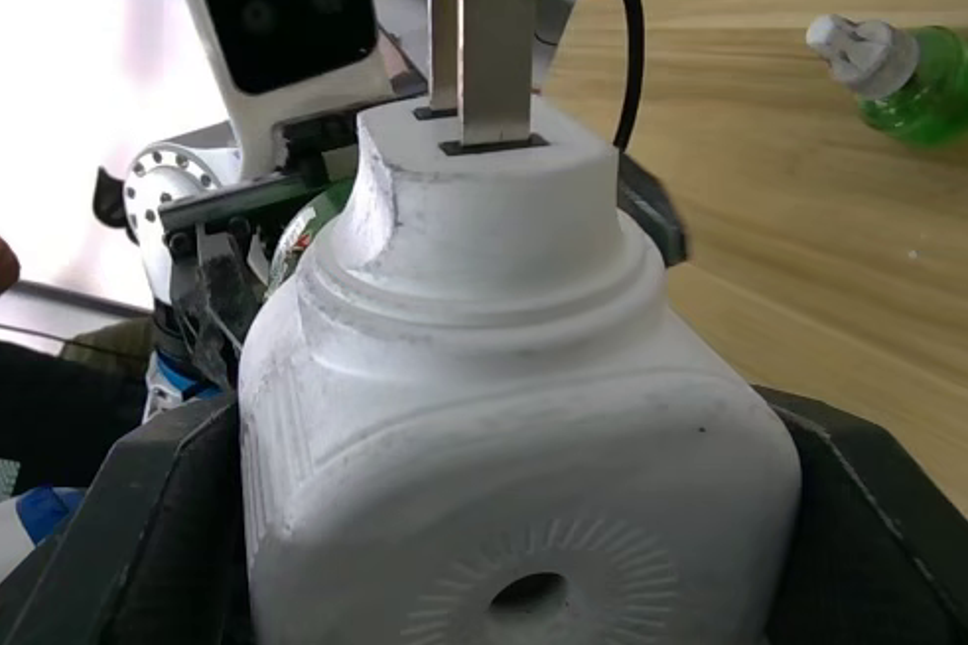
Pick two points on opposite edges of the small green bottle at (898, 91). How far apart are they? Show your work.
Actual size ≈ 4.0 cm
Edge pixels: (894, 137), (905, 31)
Apparent size = √((905 - 894)² + (137 - 31)²) = 107 px
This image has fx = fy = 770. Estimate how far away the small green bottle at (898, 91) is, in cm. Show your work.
Depth = focal length × actual size / apparent size = 770 × 4.0 / 107 = 28.8 cm
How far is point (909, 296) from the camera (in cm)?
30.4
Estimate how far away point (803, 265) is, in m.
0.355
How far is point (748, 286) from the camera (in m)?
0.383
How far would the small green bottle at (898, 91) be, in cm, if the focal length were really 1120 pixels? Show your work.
Depth = focal length × actual size / apparent size = 1120 × 4.0 / 107 = 41.9 cm
